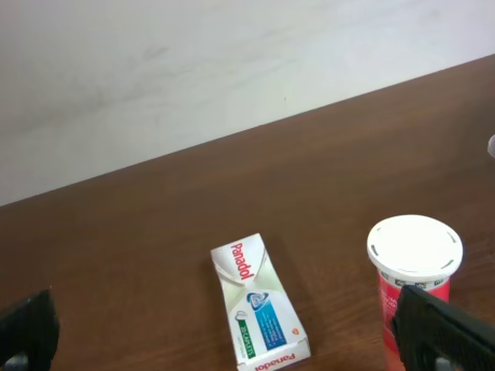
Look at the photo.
1. Teleop check — nudging the hand 20 centimeters forward, would it still be short of the white-and-blue Panadol box seen at (258, 304)?
No
2. Sideways, where's the white-and-blue Panadol box seen at (258, 304) compared to the fingertips? Use a full sentence.
The lateral shift required before the jaws line up with the white-and-blue Panadol box seen at (258, 304) is 2.3 centimeters right.
